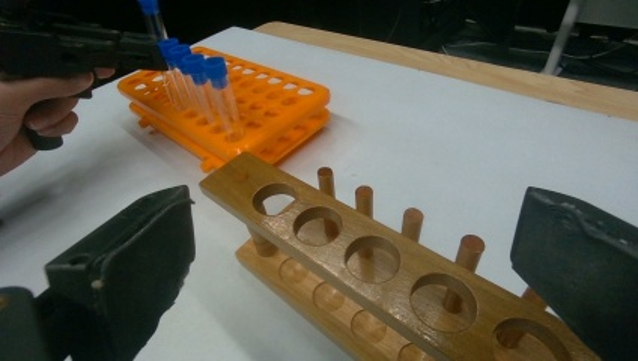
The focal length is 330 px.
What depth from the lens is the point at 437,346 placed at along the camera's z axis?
10.9 cm

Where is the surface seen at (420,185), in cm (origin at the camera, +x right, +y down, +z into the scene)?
(8.6, 0.5, 27.7)

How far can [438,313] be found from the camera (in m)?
0.184

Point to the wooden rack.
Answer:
[331, 226]

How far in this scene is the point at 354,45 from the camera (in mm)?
545

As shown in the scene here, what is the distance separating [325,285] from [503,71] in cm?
39.2

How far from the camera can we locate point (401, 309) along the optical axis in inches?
4.68

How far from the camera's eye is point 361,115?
0.363 meters

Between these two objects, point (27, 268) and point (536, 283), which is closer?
point (536, 283)

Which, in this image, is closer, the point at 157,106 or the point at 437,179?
the point at 437,179

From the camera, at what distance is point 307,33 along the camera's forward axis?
2.006ft

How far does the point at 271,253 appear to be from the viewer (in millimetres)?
226

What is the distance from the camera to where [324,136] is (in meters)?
0.344

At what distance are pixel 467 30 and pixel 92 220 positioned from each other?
2.225 meters

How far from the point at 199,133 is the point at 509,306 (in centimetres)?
26.0

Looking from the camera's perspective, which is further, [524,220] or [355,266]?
[355,266]

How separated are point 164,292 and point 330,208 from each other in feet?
0.313

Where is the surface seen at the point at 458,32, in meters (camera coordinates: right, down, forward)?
(0.846, -0.895, 1.970)
